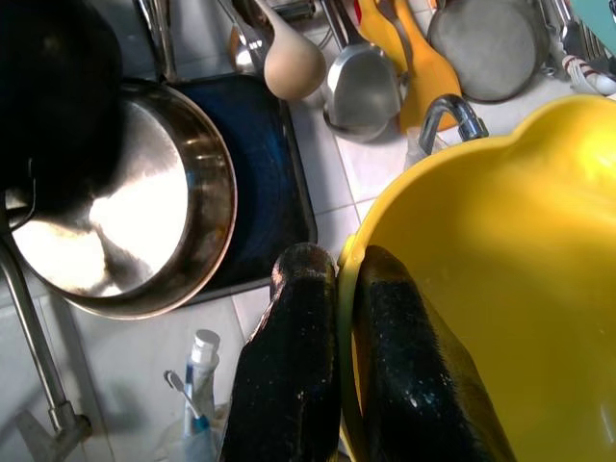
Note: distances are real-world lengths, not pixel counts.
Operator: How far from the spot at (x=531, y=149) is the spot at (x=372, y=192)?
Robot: 40.4 cm
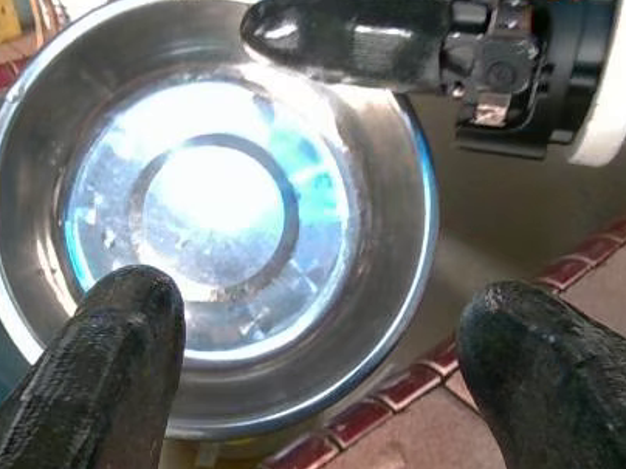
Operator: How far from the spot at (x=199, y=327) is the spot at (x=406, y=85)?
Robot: 10.9 cm
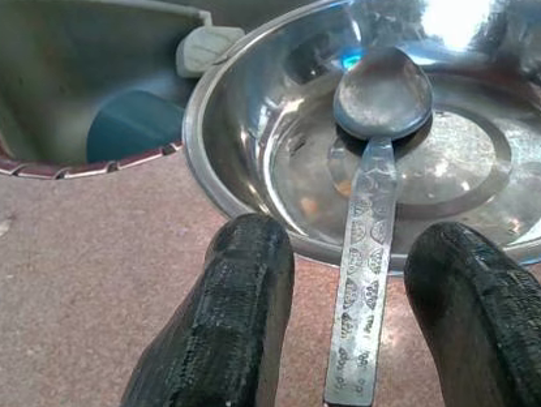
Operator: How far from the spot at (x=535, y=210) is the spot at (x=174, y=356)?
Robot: 13.1 cm
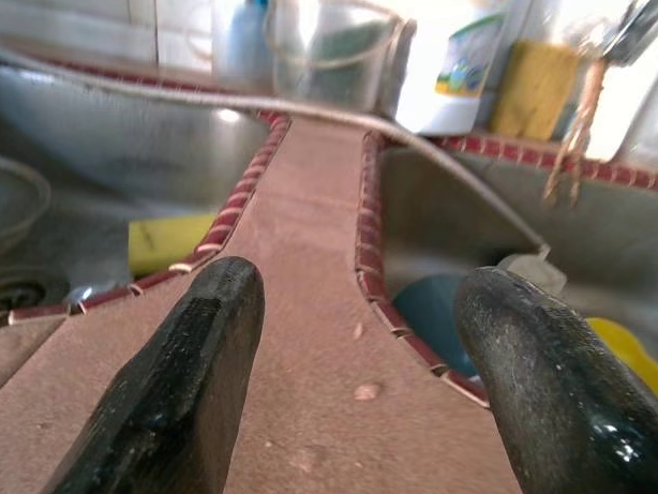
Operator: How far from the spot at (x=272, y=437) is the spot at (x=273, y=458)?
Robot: 0.6 cm
